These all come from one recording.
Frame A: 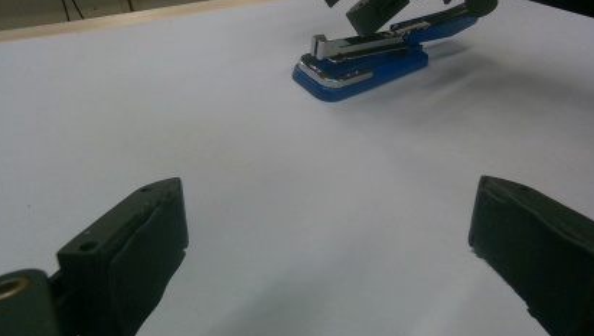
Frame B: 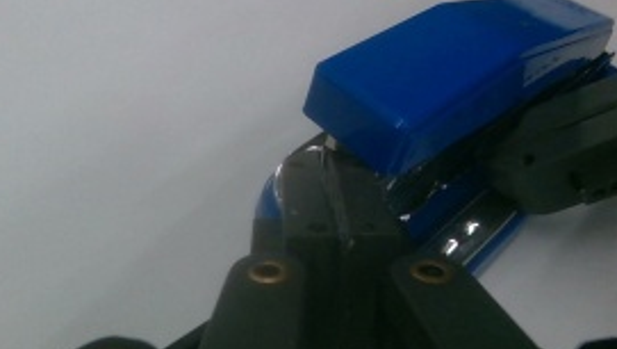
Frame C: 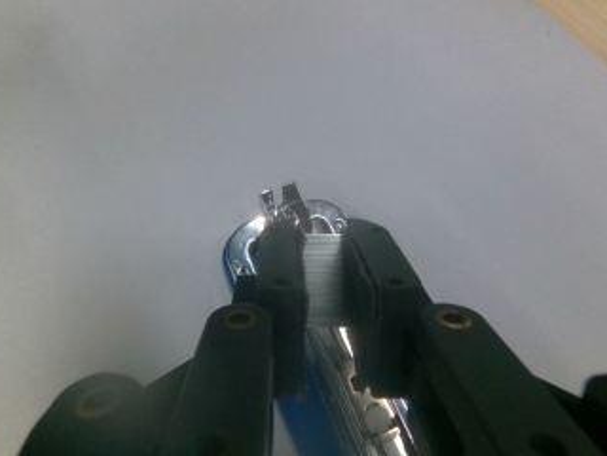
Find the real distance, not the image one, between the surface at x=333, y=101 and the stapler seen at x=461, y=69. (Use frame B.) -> 2.6 cm
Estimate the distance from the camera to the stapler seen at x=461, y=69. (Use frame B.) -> 9.7 cm
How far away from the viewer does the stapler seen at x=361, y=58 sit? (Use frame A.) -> 27.0 cm
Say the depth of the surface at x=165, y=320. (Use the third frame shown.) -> 17.0 cm
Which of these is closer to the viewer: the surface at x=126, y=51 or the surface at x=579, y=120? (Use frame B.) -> the surface at x=579, y=120
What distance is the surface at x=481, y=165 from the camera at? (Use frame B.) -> 12.5 cm
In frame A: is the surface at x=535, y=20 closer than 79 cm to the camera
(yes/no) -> yes
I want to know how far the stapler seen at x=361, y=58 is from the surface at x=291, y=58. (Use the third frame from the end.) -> 7.0 cm
